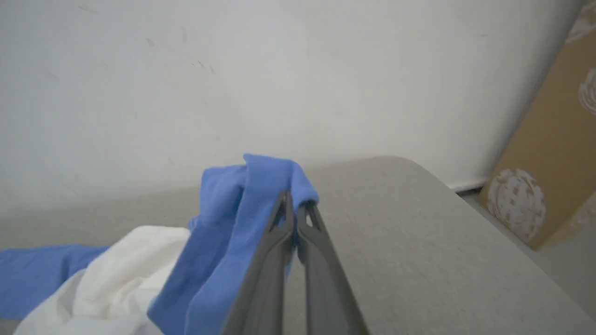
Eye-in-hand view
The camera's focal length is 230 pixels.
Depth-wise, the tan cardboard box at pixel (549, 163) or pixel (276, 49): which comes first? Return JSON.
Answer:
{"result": "pixel (276, 49)"}
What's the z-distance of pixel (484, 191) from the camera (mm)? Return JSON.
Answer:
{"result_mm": 821}
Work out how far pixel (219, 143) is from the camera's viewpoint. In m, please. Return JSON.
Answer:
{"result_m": 0.564}
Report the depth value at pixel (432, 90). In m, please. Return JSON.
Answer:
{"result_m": 0.596}
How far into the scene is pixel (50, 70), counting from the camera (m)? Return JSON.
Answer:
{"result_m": 0.406}
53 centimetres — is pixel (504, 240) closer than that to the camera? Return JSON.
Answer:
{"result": true}
